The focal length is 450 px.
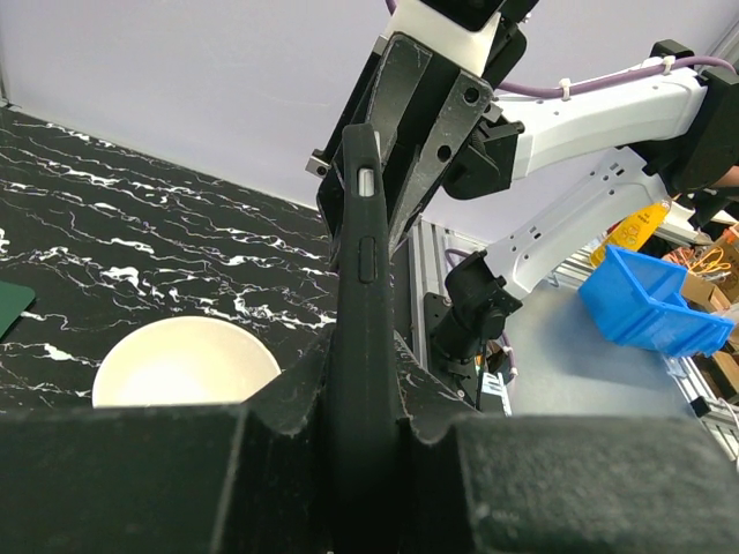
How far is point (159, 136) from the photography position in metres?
0.763

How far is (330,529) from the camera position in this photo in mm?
72

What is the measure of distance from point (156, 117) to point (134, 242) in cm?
28.6

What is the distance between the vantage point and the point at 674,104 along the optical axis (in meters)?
0.386

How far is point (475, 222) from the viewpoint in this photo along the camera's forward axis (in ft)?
2.883

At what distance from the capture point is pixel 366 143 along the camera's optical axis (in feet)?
0.507

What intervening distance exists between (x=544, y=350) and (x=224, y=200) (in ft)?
1.842

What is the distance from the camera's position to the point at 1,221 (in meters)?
0.523

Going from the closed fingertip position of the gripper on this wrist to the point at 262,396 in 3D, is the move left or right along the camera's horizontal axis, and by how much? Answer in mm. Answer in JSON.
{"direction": "left", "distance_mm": 19}

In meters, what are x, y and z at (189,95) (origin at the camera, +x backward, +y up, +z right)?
(-0.718, 0.299, -0.291)

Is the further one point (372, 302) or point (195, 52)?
point (195, 52)

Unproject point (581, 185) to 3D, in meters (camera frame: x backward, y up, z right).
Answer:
(-0.494, 0.106, 0.232)

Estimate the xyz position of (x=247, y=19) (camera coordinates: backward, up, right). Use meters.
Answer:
(-0.648, 0.381, -0.180)

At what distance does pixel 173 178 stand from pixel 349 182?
0.649 m

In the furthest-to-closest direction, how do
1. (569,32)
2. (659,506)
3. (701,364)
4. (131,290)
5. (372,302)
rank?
(701,364)
(569,32)
(131,290)
(372,302)
(659,506)

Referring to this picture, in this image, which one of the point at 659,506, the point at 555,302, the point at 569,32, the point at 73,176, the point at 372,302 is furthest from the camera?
the point at 555,302

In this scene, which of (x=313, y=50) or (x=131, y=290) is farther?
(x=313, y=50)

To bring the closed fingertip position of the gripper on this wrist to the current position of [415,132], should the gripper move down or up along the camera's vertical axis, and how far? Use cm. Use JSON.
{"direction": "up", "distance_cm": 10.0}

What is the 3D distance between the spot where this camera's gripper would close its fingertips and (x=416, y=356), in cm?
48.7

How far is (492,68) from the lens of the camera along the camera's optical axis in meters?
0.323

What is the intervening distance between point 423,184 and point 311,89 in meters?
0.557

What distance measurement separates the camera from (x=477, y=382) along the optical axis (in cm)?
60.4

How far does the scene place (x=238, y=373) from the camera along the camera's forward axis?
445 mm

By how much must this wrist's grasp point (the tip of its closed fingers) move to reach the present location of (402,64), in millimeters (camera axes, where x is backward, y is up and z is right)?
(-76, 129, 18)

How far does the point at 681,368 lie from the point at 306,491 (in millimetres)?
977

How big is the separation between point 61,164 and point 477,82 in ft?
2.089
